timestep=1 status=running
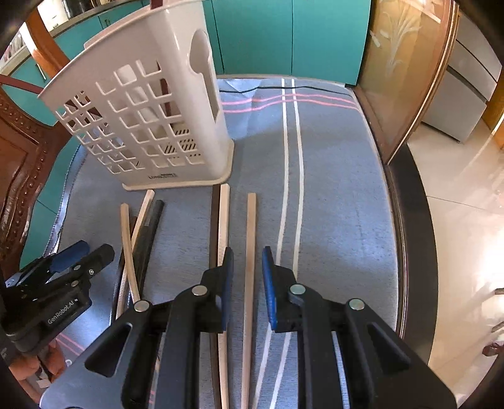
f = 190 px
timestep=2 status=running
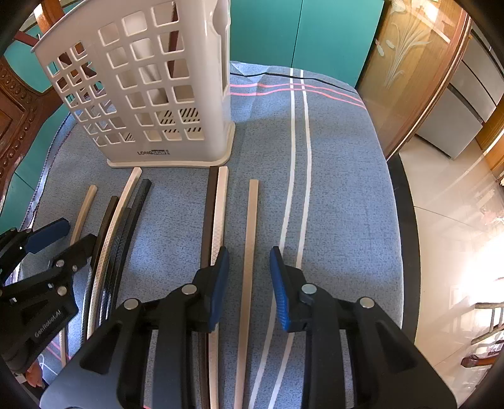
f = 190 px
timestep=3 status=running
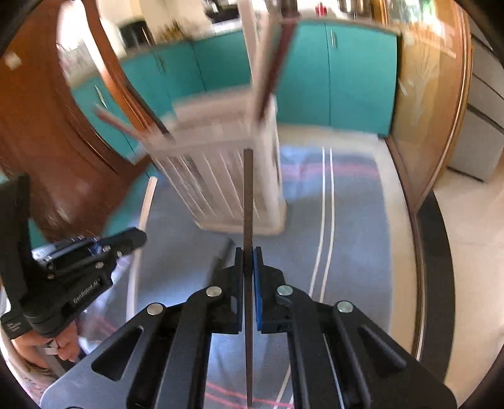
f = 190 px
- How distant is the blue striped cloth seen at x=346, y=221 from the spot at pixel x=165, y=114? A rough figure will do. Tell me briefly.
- Straight line: 106 centimeters.
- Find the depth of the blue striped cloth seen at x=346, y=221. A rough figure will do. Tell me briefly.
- Approximately 24 centimeters.
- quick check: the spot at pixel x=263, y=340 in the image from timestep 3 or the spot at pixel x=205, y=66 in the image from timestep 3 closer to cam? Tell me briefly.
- The spot at pixel x=263, y=340 in the image from timestep 3 sits closer.
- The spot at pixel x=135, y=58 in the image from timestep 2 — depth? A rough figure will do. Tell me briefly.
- Roughly 7 centimeters from the viewpoint.
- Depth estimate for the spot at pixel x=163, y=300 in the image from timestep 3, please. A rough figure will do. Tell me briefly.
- It's about 22 centimeters away.
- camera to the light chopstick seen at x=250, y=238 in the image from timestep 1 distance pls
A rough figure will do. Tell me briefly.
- Roughly 15 centimeters from the viewpoint.
